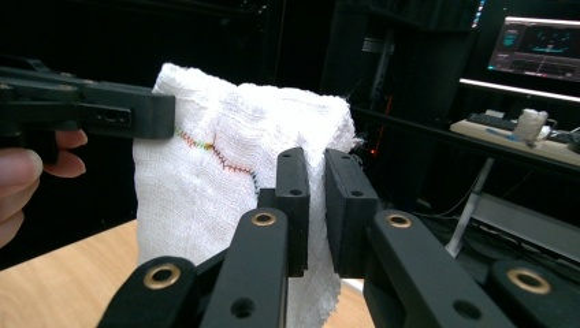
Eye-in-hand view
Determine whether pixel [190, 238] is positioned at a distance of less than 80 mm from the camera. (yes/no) No.
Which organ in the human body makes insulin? The pancreas
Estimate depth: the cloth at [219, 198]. The range from the camera to the cloth at [219, 198] is 134 mm.
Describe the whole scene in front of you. A white cloth with a line of colorful stitching hangs upright between my black gripper and another black tool at the left, where a person's fingers are visible. Below it is a light wooden surface. The background is mostly dark, with a lit screen and a desk with some items on the right.
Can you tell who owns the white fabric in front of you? No, I can't tell who owns the fabric from this photo.
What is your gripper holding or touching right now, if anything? My gripper's jaws are at the right side of a piece of white cloth and seem to be gripping it.
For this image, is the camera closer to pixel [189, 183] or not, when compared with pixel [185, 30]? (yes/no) Yes.
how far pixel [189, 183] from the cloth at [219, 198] The estimated distance from the cloth at [219, 198] to pixel [189, 183] is 25 mm.
